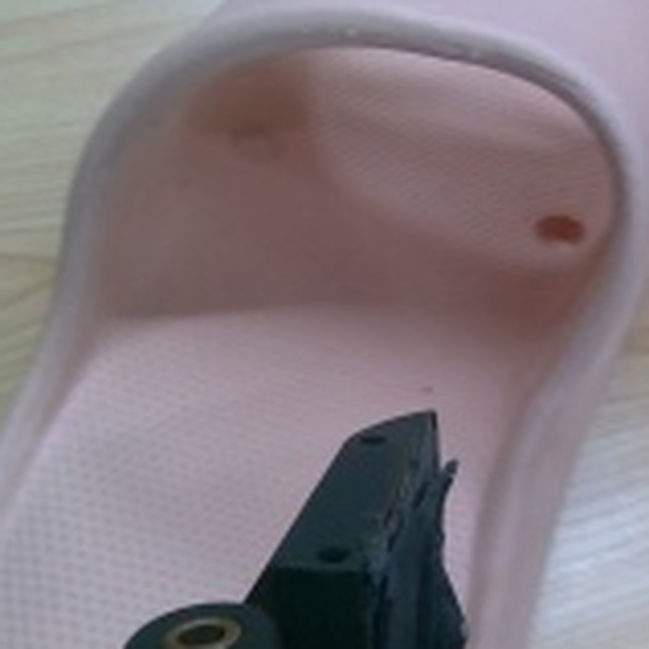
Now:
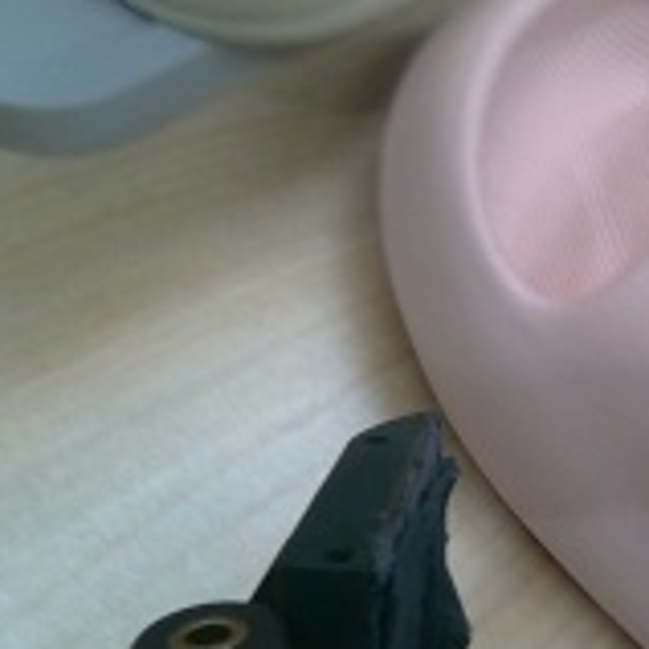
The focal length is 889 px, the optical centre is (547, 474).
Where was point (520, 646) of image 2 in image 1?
out of view
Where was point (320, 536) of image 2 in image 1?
on the gripper
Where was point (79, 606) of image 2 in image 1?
out of view
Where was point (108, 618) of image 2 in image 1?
out of view
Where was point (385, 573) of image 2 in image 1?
on the gripper
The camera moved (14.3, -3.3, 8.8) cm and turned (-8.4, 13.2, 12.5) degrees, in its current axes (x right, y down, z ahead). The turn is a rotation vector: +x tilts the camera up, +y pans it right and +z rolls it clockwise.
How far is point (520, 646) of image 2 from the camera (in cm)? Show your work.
Same point in image 1: out of view, so can't triangulate
Estimated depth ~ 16.0 cm
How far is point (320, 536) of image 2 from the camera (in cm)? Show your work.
Same point in image 1: it moves with the camera, so can't triangulate
Estimated depth ~ 7.8 cm
